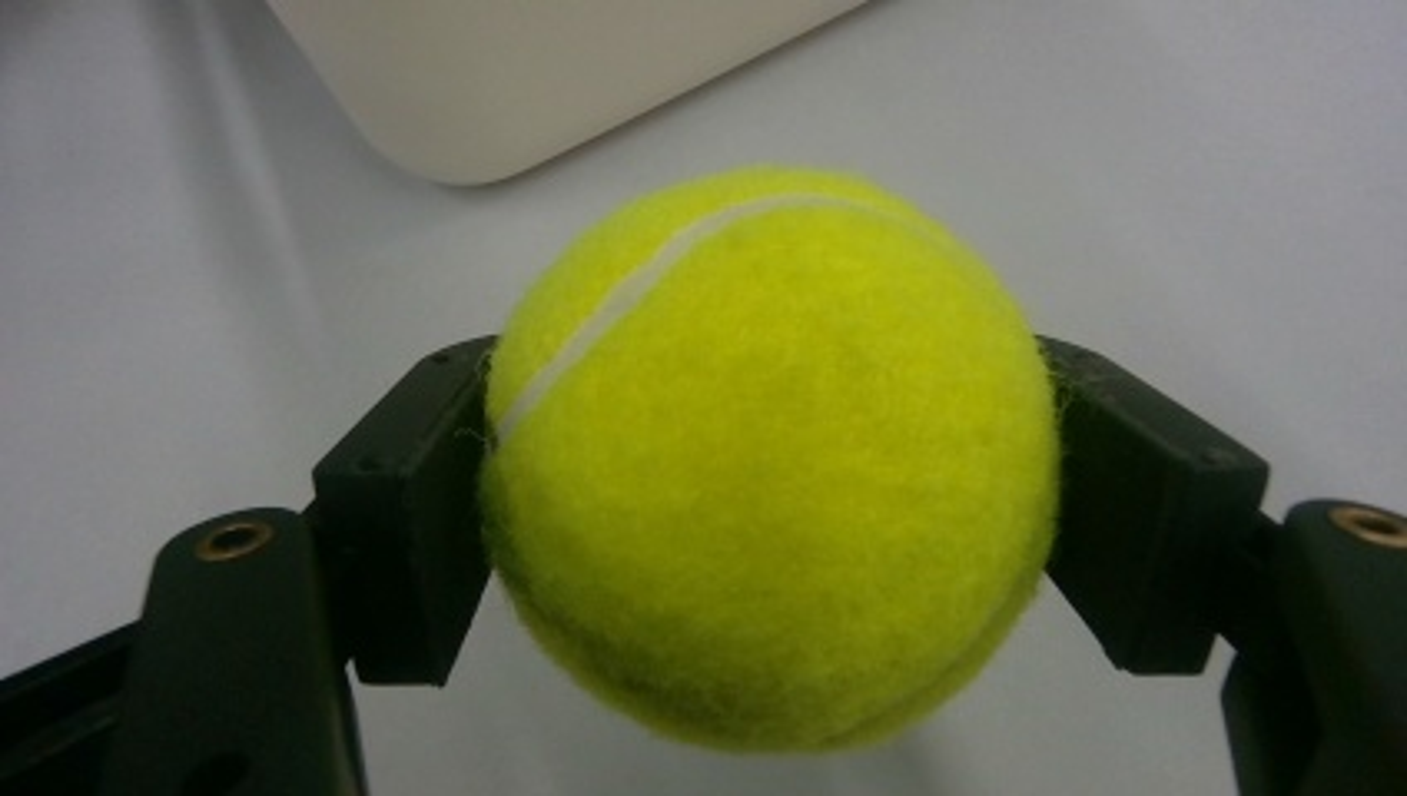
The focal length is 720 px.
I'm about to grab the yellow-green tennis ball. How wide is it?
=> 64 millimetres
